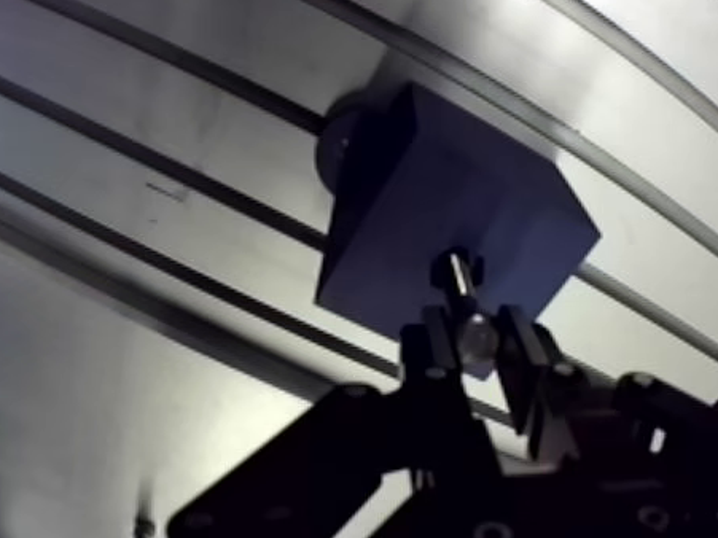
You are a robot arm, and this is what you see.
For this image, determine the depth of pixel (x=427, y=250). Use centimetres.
20.4 centimetres
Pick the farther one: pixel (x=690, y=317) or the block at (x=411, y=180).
Pixel (x=690, y=317)
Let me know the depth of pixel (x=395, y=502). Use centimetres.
36.6 centimetres
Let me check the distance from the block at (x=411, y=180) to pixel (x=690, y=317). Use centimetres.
20.2 centimetres
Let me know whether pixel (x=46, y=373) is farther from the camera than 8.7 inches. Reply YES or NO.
YES
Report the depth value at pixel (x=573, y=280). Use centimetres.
28.9 centimetres
